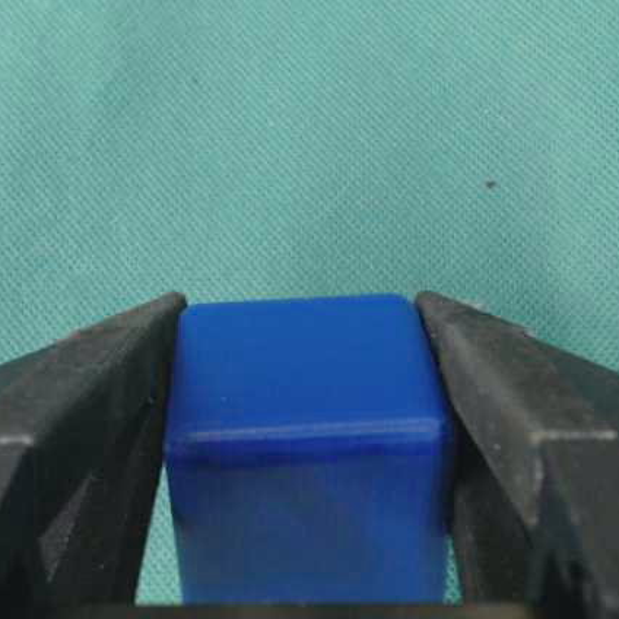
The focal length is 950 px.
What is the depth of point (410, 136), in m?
0.209
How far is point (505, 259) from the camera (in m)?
0.200
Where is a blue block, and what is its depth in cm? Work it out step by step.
Pixel: (307, 402)
Endpoints: (165, 450), (451, 447)
Apparent size = √((451 - 165)² + (450 - 447)²) = 286 px
Real size ≈ 3.7 cm
Depth = focal length · real size / apparent size = 950 · 3.7 / 286 = 12.3 cm
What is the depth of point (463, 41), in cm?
21.5
